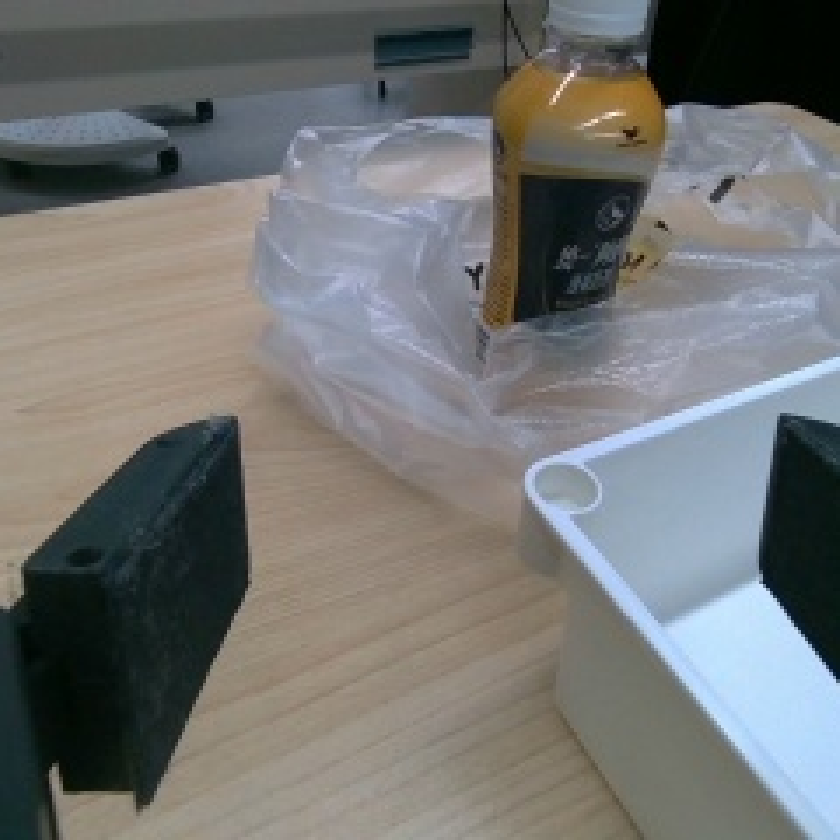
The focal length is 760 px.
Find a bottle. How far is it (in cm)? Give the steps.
Pixel: (579, 110)
Endpoints: (494, 173), (647, 184)
Size in pixels = sqrt((647 - 494)^2 + (184 - 173)^2) = 153 px
True size: about 5.1 cm
Distance from the camera = focal length * true size / size in pixels = 760 * 5.1 / 153 = 25.3 cm
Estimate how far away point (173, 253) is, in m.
0.410
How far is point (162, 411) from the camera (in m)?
0.316
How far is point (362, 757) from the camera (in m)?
0.214
